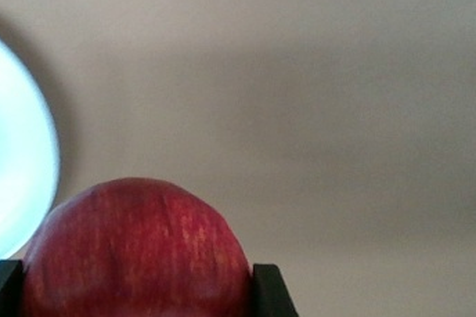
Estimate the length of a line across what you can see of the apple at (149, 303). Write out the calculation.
True size ≈ 5.9 cm
Endpoints: (21, 303), (251, 303)
Size in the image = 251 - 21 = 230 px
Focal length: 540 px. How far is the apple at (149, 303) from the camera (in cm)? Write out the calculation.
Depth = focal length · true size / size in the image = 540 · 5.9 / 230 = 13.9 cm
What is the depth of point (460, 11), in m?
0.322
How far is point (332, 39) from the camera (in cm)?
32.6
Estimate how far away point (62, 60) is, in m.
0.325
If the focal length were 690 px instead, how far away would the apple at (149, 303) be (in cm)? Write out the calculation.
Depth = focal length · true size / size in the image = 690 · 5.9 / 230 = 17.7 cm
